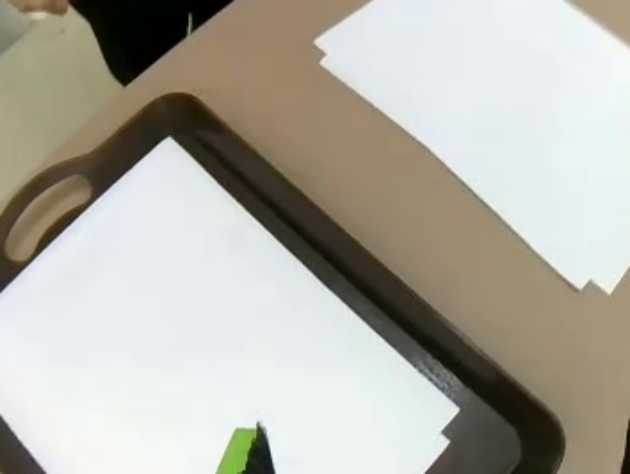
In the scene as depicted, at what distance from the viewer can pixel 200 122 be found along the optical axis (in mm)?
496

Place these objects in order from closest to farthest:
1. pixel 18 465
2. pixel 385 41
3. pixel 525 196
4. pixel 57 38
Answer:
pixel 18 465 → pixel 525 196 → pixel 385 41 → pixel 57 38

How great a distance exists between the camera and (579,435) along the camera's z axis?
409 millimetres

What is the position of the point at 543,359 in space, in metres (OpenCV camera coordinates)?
(0.161, 0.087, 0.430)

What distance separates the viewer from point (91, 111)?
1.486 m

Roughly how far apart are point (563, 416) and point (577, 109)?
0.255 meters

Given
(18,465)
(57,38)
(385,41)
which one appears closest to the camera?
(18,465)

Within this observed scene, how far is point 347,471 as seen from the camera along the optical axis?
40.5cm

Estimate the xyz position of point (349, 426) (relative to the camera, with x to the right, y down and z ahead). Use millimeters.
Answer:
(21, 126, 415)

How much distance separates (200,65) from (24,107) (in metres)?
1.178

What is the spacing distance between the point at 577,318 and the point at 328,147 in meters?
0.229

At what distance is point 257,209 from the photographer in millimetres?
471

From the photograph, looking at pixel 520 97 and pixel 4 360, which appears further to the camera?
pixel 520 97

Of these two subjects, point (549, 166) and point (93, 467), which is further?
point (549, 166)

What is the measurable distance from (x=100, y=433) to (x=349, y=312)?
196mm

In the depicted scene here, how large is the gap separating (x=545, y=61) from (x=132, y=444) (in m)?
0.449

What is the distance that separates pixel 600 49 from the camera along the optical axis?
52.1 cm

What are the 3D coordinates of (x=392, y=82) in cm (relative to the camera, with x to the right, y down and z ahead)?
(6.1, -12.6, 51.1)

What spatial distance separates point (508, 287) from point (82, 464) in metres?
0.330

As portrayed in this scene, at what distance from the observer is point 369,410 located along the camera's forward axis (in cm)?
41.9

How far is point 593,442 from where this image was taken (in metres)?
0.407

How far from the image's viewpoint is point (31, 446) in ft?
1.365

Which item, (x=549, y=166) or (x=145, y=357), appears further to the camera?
(x=549, y=166)
